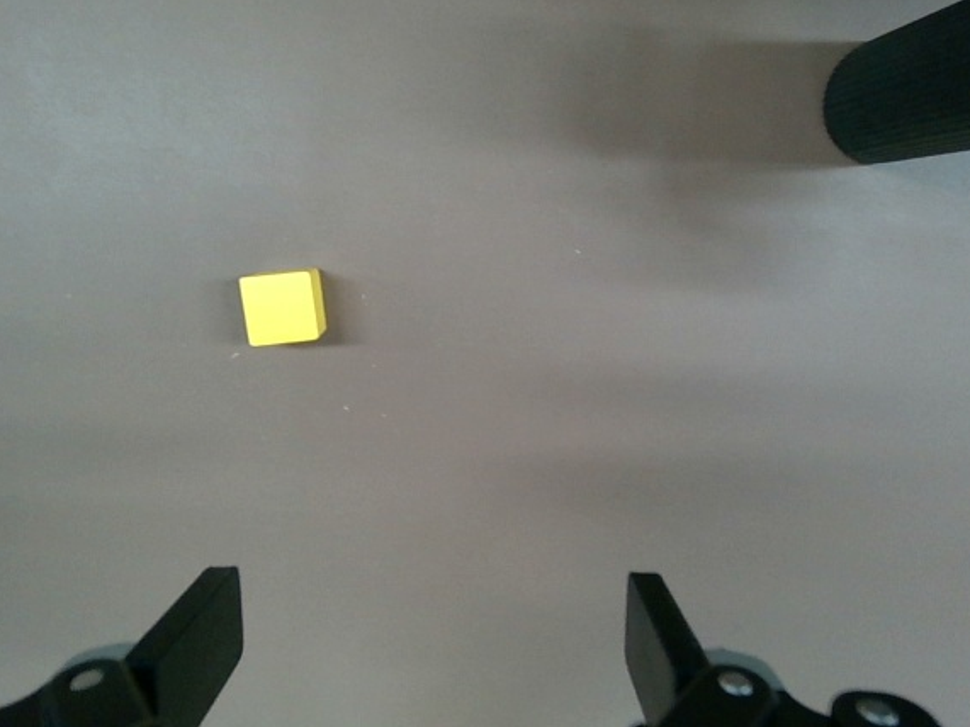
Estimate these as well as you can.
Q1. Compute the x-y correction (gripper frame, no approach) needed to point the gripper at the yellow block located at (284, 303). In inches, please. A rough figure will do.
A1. 5 in to the left; 2 in up

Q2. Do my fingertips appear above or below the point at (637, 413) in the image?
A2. below

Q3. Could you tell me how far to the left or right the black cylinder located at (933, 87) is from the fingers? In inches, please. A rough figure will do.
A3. 11 in to the right

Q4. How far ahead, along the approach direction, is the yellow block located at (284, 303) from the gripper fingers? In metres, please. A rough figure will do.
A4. 0.31 m

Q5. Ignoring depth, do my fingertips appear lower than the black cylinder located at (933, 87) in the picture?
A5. yes

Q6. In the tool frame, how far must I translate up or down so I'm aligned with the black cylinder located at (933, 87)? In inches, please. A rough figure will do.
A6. 7 in up

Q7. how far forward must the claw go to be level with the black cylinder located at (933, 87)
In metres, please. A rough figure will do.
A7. 0.25 m

